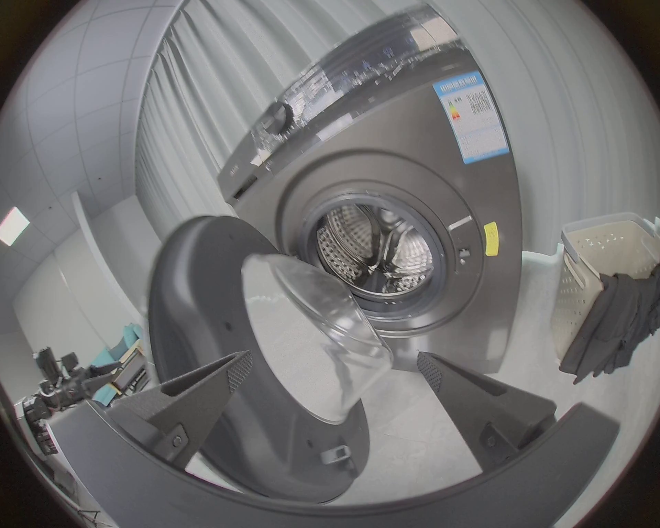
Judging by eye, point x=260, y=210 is 41.0 cm from the camera.
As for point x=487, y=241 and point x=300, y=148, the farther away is point x=300, y=148.
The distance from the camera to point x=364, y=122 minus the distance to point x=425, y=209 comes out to -4.4 cm.
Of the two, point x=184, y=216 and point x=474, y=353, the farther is point x=184, y=216.
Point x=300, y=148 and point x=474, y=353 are 60.3 cm apart.
